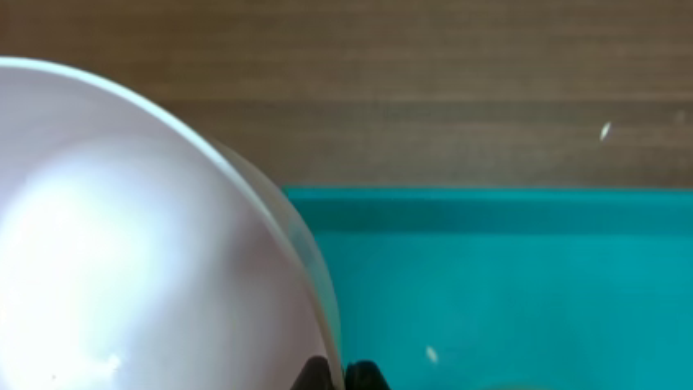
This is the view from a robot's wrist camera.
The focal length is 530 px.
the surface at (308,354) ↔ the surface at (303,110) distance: 13 centimeters
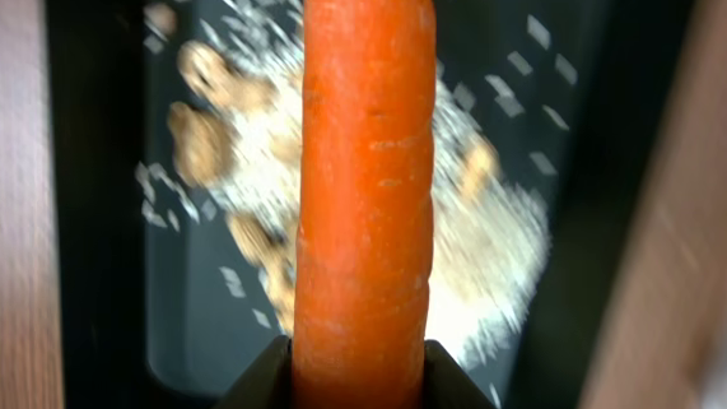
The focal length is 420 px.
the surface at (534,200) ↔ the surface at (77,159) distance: 17 centimeters
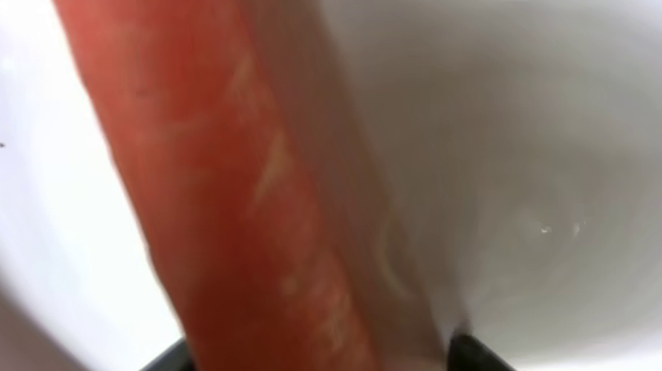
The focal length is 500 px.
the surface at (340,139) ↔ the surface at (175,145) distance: 2 centimeters
